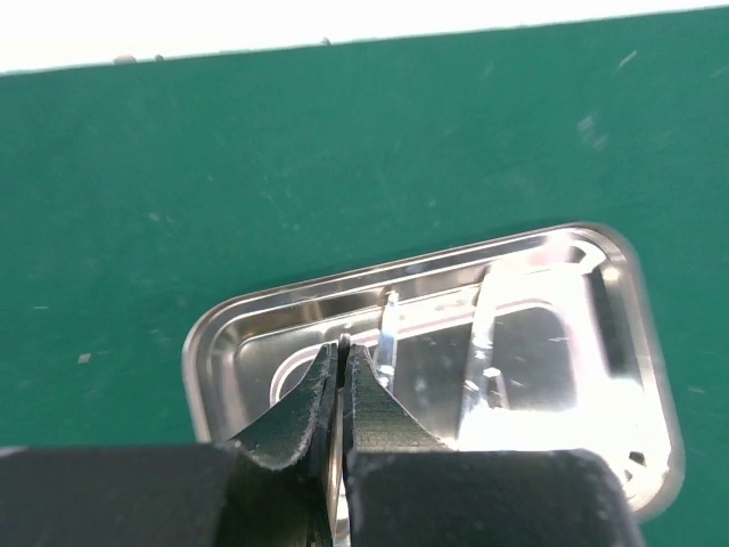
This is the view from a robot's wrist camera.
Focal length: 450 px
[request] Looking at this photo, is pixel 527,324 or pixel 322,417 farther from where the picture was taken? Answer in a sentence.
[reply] That's pixel 527,324.
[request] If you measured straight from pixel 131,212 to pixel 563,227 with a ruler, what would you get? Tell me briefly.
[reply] Just about 23.9 centimetres.
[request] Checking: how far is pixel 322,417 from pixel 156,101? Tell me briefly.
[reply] About 22.3 centimetres, straight-line.
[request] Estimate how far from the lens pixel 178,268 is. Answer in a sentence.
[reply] I'd estimate 23.4 centimetres.
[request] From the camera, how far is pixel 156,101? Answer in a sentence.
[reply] Its depth is about 23.9 centimetres.
